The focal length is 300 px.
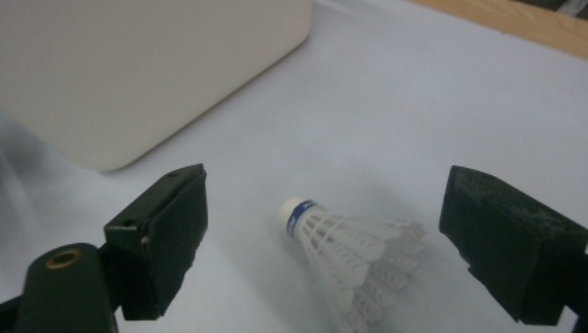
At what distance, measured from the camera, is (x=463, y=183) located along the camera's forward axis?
85mm

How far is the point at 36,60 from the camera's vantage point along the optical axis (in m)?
0.149

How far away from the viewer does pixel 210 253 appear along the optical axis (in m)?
0.195

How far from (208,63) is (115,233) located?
0.186 metres

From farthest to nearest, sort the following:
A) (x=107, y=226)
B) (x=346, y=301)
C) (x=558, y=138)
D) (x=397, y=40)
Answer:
(x=397, y=40) > (x=558, y=138) > (x=346, y=301) > (x=107, y=226)

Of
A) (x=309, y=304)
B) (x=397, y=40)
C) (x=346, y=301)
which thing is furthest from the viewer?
(x=397, y=40)

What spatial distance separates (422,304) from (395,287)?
0.053 feet

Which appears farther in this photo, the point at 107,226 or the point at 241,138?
the point at 241,138

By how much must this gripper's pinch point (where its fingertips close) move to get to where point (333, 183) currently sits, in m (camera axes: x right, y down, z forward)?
(0.020, 0.006, 0.102)

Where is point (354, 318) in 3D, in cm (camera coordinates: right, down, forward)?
(3.3, 8.3, 16.4)

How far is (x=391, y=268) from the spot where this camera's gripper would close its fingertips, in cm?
9.5

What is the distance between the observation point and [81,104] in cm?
17.8

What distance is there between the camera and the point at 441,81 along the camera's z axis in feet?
0.842

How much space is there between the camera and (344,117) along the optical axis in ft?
0.804

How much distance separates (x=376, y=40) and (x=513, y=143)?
152 mm

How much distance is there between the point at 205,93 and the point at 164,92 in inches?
1.39

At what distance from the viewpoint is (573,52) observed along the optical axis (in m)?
0.288

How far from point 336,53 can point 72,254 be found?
0.274 m

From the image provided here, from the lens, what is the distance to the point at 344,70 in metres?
0.275

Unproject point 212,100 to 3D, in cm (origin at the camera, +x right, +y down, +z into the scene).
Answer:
(-6.6, -5.4, 24.9)

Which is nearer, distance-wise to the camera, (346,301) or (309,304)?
(346,301)

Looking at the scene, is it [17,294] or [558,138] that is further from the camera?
[558,138]

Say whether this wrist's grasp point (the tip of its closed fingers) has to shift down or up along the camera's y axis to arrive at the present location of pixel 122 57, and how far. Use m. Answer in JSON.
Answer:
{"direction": "up", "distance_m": 0.070}

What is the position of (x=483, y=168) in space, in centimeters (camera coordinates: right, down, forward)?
(13.2, 0.2, 20.9)

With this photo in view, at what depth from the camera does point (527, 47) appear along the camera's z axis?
268 mm

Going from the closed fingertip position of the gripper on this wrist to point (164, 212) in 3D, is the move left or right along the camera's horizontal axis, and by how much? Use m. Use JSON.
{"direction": "left", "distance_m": 0.038}

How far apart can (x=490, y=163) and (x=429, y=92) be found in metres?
0.076
